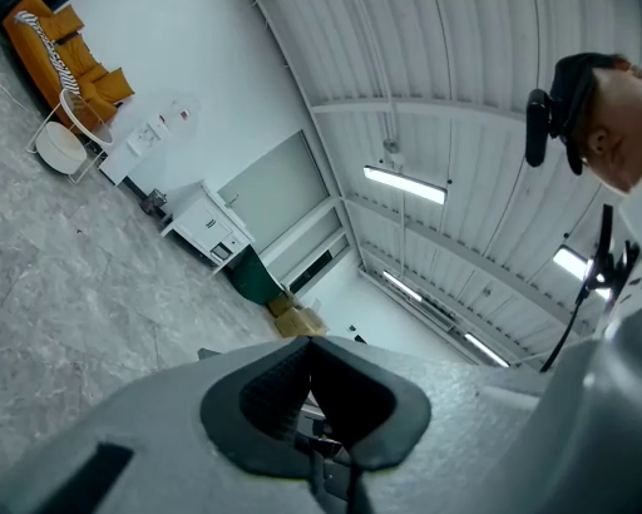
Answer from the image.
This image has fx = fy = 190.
### Is pixel (x=196, y=137) less than 400 centimetres from the camera?
yes

### How far apart, point to point, are pixel (x=261, y=241) and pixel (x=196, y=137)? [centimetres] Digits only.
211

### Straight-line distance, pixel (x=370, y=109) to pixel (x=177, y=360)? [centimetres] Digits only.
286

### Would pixel (x=341, y=196) be farther from the viewpoint than pixel (x=464, y=168)?
yes

### pixel (x=261, y=241) further than 600 centimetres from cam
no

### How far off is pixel (x=370, y=109) from whoever took this picture? [centimetres] Digits only.
176

### What's the difference between how far pixel (x=158, y=241) is and how far pixel (x=177, y=360) is from the camera? [centimetres] Digits only.
74

